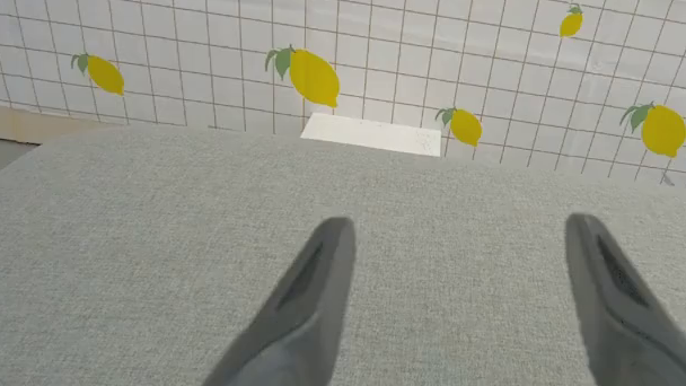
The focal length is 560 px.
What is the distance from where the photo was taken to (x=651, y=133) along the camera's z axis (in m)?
0.856

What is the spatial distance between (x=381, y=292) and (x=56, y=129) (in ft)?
3.081

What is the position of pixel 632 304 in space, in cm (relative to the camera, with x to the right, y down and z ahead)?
(4.3, 1.7, 7.6)

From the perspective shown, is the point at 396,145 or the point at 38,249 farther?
the point at 396,145

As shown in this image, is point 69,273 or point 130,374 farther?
point 69,273

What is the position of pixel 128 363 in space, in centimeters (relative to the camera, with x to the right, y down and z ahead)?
(-8.8, 7.1, 24.4)

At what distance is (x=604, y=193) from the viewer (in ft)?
1.236

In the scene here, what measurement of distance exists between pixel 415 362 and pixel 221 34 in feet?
2.526

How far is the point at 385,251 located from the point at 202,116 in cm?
75.2

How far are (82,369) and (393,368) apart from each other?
127 millimetres

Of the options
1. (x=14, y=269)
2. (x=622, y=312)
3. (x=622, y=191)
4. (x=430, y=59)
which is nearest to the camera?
(x=622, y=312)

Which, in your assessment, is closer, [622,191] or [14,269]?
[14,269]

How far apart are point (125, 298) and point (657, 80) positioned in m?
0.838

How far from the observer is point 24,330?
26.2 cm

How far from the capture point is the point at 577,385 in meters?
0.225

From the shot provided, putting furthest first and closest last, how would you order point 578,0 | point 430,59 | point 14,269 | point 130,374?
point 430,59
point 578,0
point 14,269
point 130,374

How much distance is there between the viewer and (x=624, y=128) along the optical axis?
2.825 ft

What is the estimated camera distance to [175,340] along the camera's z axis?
9.96 inches

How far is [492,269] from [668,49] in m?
0.701

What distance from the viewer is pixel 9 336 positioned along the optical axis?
0.259 meters

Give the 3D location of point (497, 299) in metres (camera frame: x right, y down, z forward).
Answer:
(0.078, 0.054, 0.270)

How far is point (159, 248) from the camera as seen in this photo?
0.308 metres

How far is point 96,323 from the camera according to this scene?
0.863ft
